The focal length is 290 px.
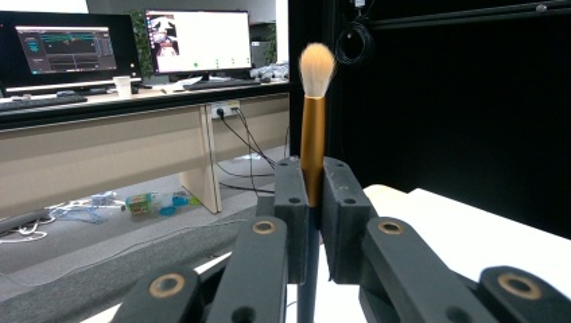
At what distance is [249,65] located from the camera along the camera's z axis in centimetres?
193.2

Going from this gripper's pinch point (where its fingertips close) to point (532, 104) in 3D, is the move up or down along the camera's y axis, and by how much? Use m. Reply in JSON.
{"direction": "up", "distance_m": 0.186}

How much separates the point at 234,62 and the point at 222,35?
6.82 inches

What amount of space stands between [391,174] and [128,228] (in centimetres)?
147.9

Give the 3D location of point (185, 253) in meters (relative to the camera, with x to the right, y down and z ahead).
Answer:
(-0.512, 0.470, 1.492)

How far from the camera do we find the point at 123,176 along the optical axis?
142.3 cm

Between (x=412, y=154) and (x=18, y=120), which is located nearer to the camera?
(x=18, y=120)

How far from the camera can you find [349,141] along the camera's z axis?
144.5cm

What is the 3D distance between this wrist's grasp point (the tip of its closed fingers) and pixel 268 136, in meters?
1.768

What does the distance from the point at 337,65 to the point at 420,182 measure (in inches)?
24.98

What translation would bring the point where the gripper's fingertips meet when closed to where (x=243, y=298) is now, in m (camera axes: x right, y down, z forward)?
(-0.017, 0.016, -0.064)

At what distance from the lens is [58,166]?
124.1 cm

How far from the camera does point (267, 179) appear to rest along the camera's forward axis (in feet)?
7.344

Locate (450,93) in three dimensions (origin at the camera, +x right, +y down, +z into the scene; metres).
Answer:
(0.604, -0.250, 1.062)

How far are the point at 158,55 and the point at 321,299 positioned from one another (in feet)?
5.599

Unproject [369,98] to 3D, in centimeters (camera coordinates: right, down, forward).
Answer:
(37.6, -28.1, 130.3)

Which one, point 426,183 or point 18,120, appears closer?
point 18,120

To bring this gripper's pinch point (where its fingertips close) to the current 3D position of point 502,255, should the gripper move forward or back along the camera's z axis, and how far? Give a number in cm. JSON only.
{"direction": "forward", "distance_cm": 28.6}

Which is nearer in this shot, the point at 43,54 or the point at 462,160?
the point at 462,160

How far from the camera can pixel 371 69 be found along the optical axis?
1.265 metres

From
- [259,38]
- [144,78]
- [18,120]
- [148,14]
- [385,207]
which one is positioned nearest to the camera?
[385,207]

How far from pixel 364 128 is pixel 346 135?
110 millimetres

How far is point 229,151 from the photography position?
1.734 metres

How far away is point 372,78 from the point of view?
1269mm

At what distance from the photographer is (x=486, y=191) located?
1057mm

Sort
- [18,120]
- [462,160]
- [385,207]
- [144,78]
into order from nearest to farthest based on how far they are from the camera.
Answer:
[385,207]
[18,120]
[462,160]
[144,78]

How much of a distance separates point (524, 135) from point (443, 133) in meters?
0.245
